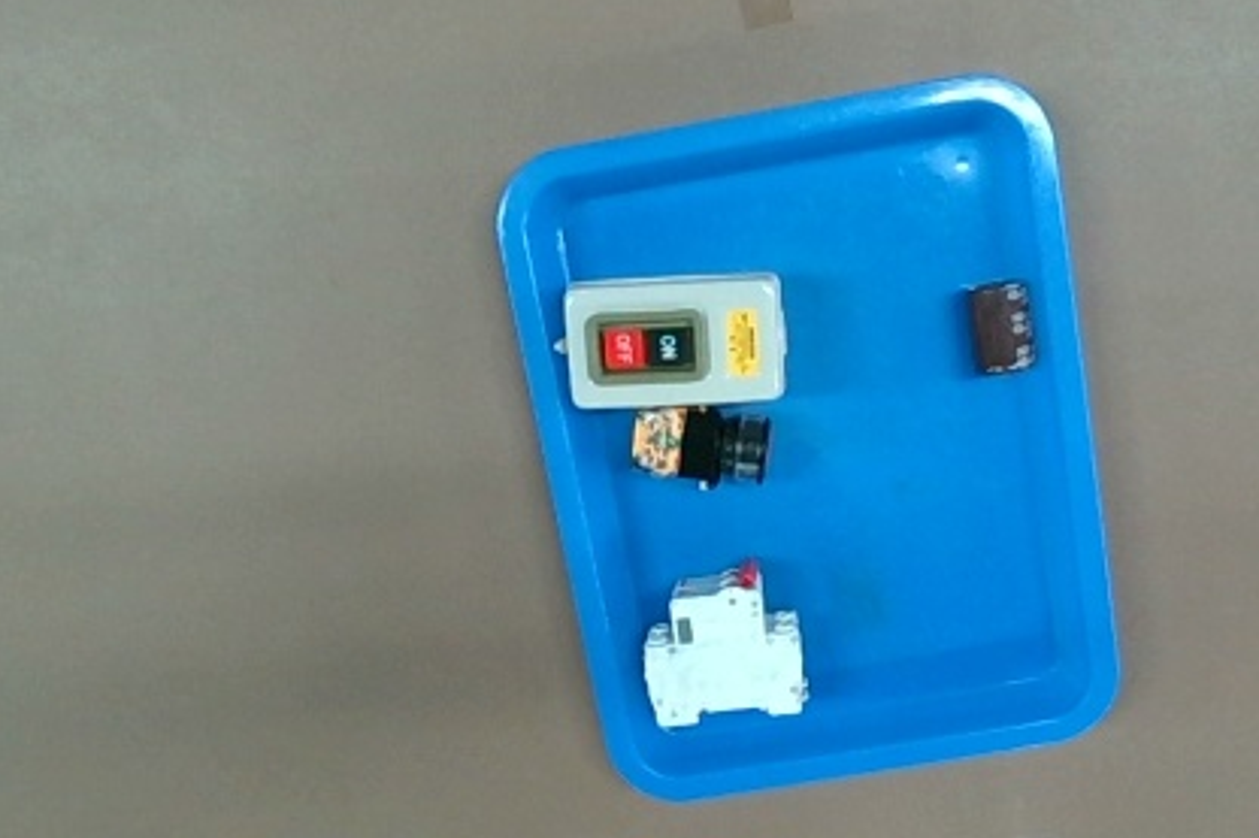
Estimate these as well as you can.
- the blue tray_width (metres): 0.26
- the blue tray distance from lens (metres): 0.61
